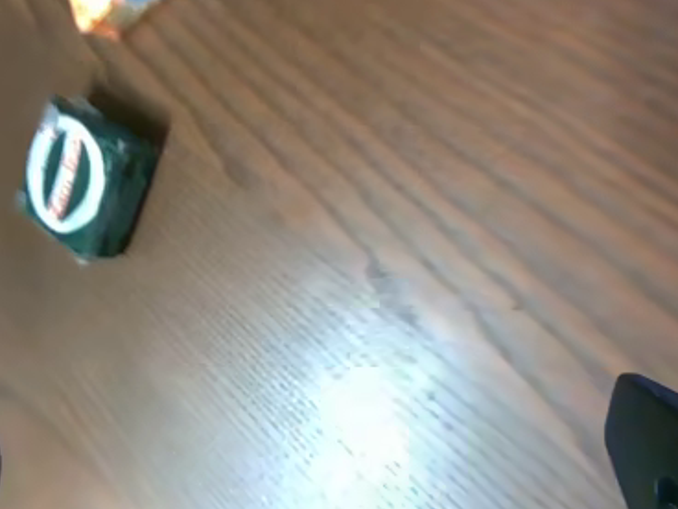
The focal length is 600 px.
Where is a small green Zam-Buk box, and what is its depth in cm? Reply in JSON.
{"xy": [93, 163], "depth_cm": 28.0}
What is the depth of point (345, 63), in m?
0.238
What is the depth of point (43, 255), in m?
0.339
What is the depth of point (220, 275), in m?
0.274
